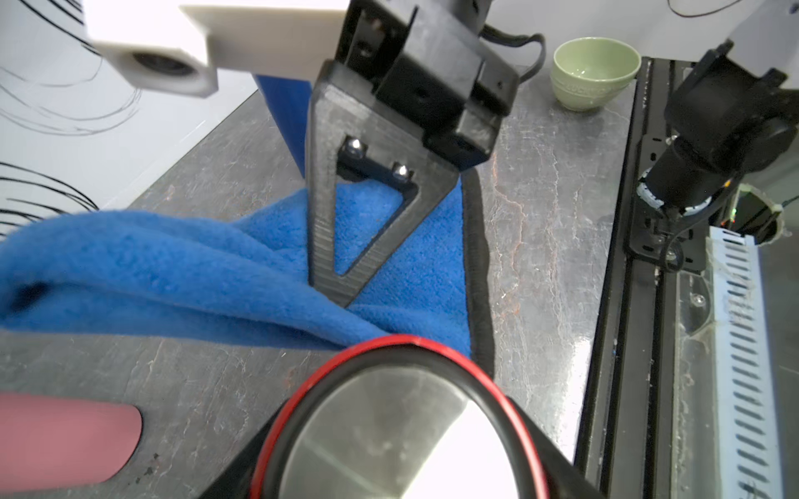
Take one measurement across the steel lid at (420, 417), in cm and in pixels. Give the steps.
True span ~ 5.9 cm
Opposite edges: (276, 417), (523, 417)
Span in pixels = 523 - 276 = 247 px
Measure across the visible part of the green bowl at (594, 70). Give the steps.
True span ~ 11.6 cm
Opposite edges: (595, 37), (595, 109)
Span in pixels = 109 - 37 = 72 px
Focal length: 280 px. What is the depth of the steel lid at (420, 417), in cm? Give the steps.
Depth = focal length * true span / span in pixels = 280 * 5.9 / 247 = 6.7 cm
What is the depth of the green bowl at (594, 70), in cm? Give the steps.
Depth = focal length * true span / span in pixels = 280 * 11.6 / 72 = 45.1 cm
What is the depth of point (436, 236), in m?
0.125
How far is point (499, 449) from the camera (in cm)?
6.2
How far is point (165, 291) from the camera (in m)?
0.073
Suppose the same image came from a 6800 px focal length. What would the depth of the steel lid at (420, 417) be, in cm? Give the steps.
Depth = focal length * true span / span in pixels = 6800 * 5.9 / 247 = 162.4 cm
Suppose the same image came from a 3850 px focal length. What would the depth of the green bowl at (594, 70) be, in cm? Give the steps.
Depth = focal length * true span / span in pixels = 3850 * 11.6 / 72 = 620.3 cm
